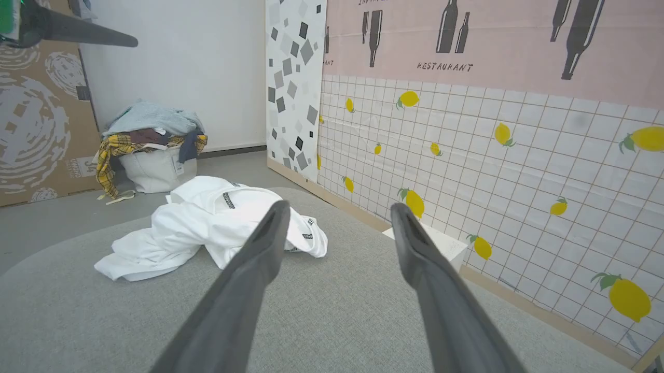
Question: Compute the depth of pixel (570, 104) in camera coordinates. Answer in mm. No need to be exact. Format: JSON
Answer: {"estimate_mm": 579}

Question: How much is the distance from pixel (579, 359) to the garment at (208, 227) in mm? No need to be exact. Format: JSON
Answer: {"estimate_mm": 445}

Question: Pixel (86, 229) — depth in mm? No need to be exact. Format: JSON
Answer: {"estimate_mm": 1027}

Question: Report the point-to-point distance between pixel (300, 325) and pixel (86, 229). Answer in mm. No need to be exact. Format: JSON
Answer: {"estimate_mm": 1249}

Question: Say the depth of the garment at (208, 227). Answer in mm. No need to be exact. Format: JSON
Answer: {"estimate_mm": 325}

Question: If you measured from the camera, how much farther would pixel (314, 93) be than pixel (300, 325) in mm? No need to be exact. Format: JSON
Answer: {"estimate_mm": 972}

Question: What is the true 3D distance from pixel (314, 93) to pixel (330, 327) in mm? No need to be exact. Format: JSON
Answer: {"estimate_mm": 1141}

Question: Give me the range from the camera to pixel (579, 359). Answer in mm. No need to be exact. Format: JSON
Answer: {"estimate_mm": 253}

